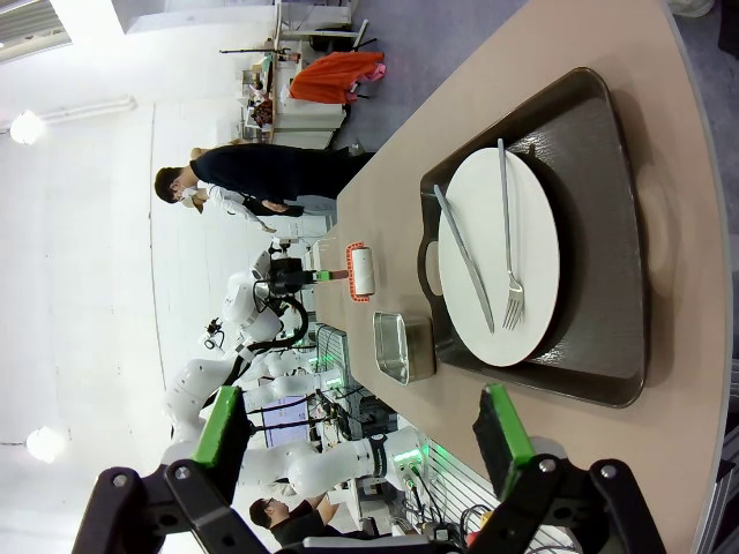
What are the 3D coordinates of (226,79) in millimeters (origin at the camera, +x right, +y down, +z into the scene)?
(-1487, -2113, 3778)

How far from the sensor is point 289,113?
12.445 feet

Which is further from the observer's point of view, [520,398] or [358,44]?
[358,44]

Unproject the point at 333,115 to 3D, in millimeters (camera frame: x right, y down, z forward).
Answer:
(-383, -1682, 3943)

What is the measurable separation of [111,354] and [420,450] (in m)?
3.640

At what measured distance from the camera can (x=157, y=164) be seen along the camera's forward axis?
3709mm

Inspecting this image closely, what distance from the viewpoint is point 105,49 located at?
2.961 m

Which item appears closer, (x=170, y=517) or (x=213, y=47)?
(x=170, y=517)

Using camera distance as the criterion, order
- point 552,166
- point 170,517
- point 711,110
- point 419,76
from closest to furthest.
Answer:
point 170,517 → point 552,166 → point 711,110 → point 419,76

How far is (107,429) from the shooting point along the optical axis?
11.557ft

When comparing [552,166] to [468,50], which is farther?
[468,50]

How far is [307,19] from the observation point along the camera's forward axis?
362.2 centimetres

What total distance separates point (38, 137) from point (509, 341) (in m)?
4.896

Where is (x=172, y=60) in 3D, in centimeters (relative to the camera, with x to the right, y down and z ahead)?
(-195.2, -219.9, 337.9)

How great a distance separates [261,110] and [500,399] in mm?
4067

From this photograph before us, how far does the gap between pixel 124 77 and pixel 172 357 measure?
287.5 cm

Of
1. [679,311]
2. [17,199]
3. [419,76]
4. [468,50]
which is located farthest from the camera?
[17,199]

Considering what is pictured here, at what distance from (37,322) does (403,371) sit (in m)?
4.307

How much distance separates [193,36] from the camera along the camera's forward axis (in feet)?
10.538

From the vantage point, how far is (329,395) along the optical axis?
234.1cm

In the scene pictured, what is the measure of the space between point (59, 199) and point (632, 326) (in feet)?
15.277

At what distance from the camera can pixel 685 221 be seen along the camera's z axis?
9.89 inches

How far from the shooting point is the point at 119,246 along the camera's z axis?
3593 mm
